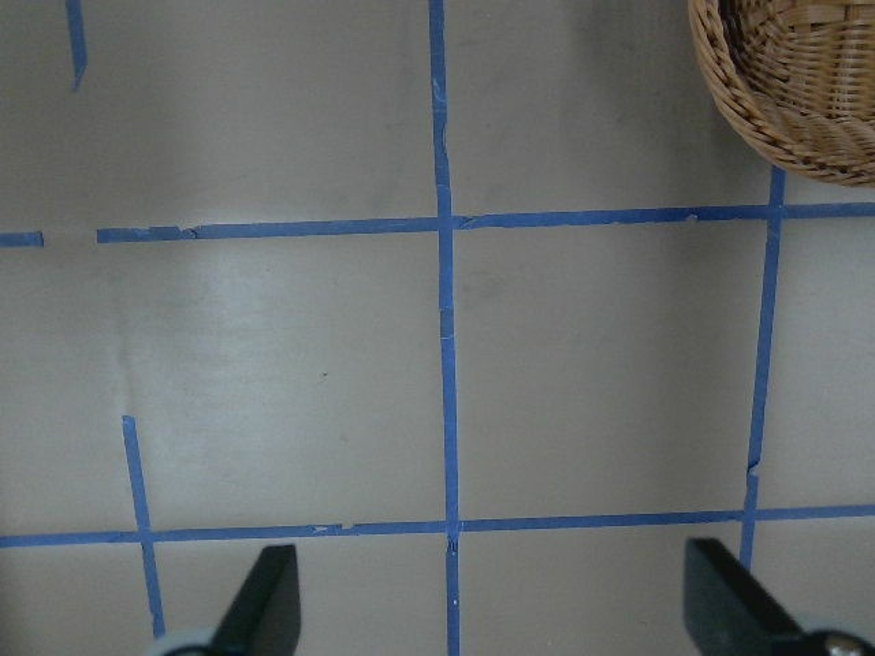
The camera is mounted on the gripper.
the basket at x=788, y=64 left/right from fingers (centimeters) = right 21.7
forward distance from the fingertips along the tool axis to the basket (centimeters) = 28.4
Wrist camera up/down from the gripper's centerline toward the basket = up
